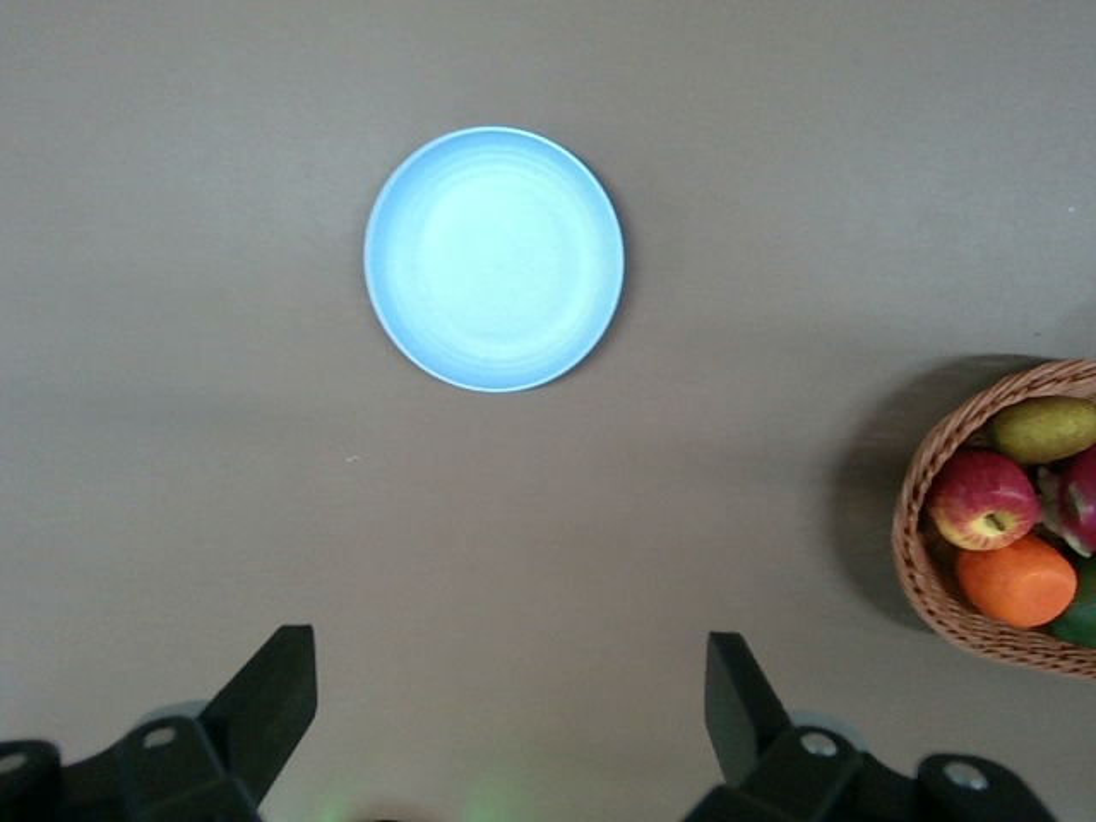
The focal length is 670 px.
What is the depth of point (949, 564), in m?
0.537
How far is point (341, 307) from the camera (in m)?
0.548
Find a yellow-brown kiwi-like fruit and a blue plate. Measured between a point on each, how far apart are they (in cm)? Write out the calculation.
Yellow-brown kiwi-like fruit: at (1040, 428), depth ~ 46.9 cm
Blue plate: at (492, 235), depth ~ 51.9 cm
Offset in the image plane ~ 42.3 cm
Depth offset = 51.9 - 46.9 = 5.0 cm
Total distance = sqrt(offset in the image plane**2 + depth offset**2) = sqrt(42.3**2 + 5.0**2) = 42.6 cm
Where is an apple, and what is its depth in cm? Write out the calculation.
Location: (983, 506)
Opposite edges: (954, 456), (1008, 543)
Apparent size = sqrt((1008 - 954)**2 + (543 - 456)**2) = 102 px
Real size ~ 7.4 cm
Depth = focal length * real size / apparent size = 670 * 7.4 / 102 = 48.6 cm
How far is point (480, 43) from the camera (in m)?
0.492
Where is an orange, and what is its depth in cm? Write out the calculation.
Location: (1021, 583)
Opposite edges: (1009, 546), (1028, 627)
Apparent size = sqrt((1028 - 1009)**2 + (627 - 546)**2) = 83 px
Real size ~ 6.4 cm
Depth = focal length * real size / apparent size = 670 * 6.4 / 83 = 51.7 cm
